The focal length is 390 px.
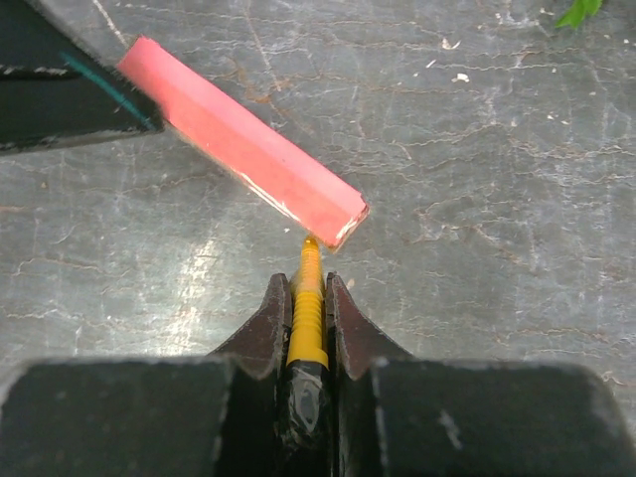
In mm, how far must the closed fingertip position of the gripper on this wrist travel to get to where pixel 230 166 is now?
63

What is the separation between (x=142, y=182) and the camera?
248 mm

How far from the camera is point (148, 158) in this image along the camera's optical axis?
0.249 metres

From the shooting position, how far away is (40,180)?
24.6 cm

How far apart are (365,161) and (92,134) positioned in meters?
0.160

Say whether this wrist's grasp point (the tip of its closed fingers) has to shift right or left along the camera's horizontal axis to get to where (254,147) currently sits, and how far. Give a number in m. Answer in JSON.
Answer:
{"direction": "left", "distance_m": 0.024}

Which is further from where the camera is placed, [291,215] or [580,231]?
[580,231]

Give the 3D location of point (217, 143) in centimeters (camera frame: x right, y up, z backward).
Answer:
(-4.3, 4.1, -16.7)

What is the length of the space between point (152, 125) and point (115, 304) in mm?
133

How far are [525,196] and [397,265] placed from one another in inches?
3.82

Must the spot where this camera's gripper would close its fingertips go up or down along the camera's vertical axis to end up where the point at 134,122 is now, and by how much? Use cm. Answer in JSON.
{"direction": "up", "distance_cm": 6.4}

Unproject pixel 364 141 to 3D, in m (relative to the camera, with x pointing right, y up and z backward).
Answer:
(0.031, 0.063, -0.253)

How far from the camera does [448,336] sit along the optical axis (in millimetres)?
245

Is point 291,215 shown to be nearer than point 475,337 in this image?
Yes

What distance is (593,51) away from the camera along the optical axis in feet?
0.860

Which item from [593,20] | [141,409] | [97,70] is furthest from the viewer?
[593,20]

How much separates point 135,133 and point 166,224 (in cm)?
10.0

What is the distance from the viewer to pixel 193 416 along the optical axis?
0.107 feet

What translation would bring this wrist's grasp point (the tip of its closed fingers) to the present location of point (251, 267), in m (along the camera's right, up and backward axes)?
(-0.038, 0.000, -0.096)

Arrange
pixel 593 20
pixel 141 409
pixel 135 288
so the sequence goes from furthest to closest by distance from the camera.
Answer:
pixel 593 20
pixel 135 288
pixel 141 409

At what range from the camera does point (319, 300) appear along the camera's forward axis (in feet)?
0.389

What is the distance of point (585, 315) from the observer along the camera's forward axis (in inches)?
9.75

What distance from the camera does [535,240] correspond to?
0.251m

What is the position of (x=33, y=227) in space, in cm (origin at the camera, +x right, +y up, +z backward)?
(-18.0, 0.8, -24.4)

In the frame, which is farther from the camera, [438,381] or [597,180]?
[597,180]

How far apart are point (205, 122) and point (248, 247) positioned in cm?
9.7

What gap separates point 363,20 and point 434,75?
0.061 m
